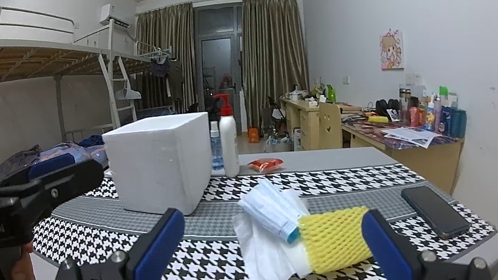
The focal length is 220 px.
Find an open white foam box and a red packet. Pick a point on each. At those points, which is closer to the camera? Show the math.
Open white foam box: pixel (160, 163), depth ≈ 32.1 cm
Red packet: pixel (265, 164), depth ≈ 53.2 cm
Depths: 32.1 < 53.2
Closer: open white foam box
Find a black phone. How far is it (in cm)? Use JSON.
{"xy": [435, 212], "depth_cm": 28.6}
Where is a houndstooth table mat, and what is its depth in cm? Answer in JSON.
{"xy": [209, 264], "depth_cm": 24.4}
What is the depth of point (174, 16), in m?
3.25
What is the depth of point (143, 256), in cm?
6.6
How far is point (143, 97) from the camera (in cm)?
357.0
